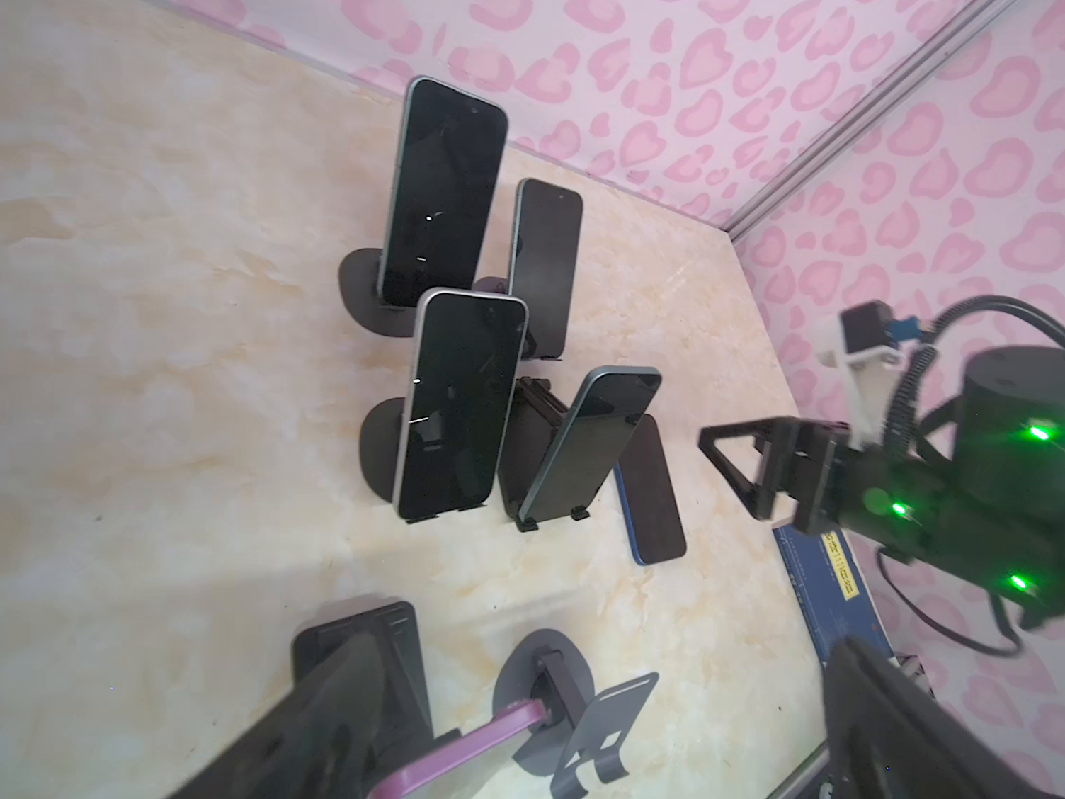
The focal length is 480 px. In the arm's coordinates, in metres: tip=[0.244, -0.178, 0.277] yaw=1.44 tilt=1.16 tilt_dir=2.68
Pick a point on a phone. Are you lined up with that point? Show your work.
Phone: pixel (651, 496)
Spot straight below the gripper: (313, 705)
Offset right in the picture ≈ 0.261 m
Offset up in the picture ≈ 0.175 m
Picture right, in the arm's axes = (cos(yaw), sin(yaw)) = (cos(1.44), sin(1.44)) = (0.130, 0.991)
Picture up, in the arm's axes = (-sin(yaw), cos(yaw)) = (-0.991, 0.130)
Move = offset right × picture right + offset up × picture up = 0.261 × (0.130, 0.991) + 0.175 × (-0.991, 0.130) = (-0.139, 0.281) m
New position = tip + move = (0.244, -0.178) + (-0.139, 0.281) = (0.105, 0.103) m
Distance to move = √((-0.139)² + 0.281²) = 0.313 m
Lined up (within 0.02 m)? 0.313 ≥ 0.02, so no
